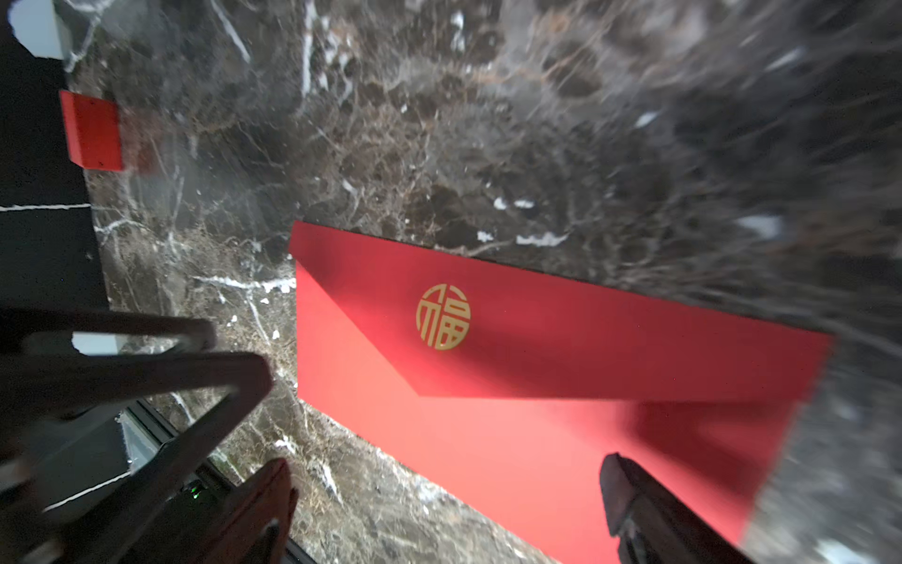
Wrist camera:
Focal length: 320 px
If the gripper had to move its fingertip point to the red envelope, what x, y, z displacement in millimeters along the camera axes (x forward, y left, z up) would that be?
(38, -28, -13)

